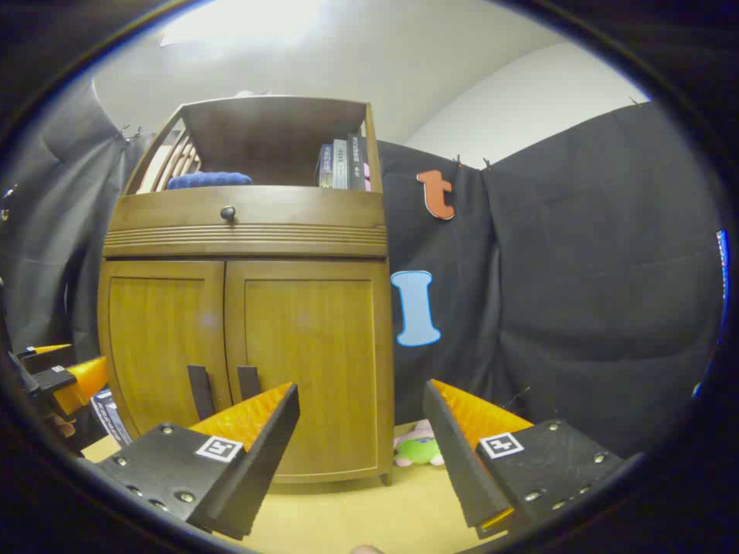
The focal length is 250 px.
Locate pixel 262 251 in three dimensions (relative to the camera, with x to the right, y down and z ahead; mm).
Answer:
(-175, -48, 377)

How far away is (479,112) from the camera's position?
1.41 metres

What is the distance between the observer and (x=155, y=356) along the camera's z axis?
0.28m

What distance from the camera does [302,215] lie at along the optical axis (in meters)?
0.41

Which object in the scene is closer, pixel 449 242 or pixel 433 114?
pixel 449 242

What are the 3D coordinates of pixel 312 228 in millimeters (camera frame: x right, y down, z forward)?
(-99, -96, 414)

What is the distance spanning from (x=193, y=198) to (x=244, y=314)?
10.45 inches

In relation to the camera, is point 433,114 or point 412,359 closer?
point 412,359

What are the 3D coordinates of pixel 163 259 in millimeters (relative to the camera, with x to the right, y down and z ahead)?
(-355, -37, 317)

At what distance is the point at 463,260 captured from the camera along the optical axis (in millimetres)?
995

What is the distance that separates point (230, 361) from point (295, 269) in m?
0.21

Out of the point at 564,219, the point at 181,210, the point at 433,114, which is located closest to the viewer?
the point at 181,210

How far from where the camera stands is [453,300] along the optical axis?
934 mm

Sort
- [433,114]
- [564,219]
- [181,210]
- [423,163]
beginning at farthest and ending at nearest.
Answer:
[433,114]
[423,163]
[564,219]
[181,210]

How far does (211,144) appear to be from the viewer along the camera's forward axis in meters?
0.63

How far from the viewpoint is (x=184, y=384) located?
293 millimetres

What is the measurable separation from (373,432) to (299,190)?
54.6 cm

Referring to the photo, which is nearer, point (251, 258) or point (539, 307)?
point (251, 258)

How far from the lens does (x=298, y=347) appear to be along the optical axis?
37.5 centimetres

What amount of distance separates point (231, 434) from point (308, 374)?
0.32 m

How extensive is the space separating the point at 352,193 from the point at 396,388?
0.74 meters

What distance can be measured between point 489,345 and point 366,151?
0.96 meters

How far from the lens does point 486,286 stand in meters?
1.01
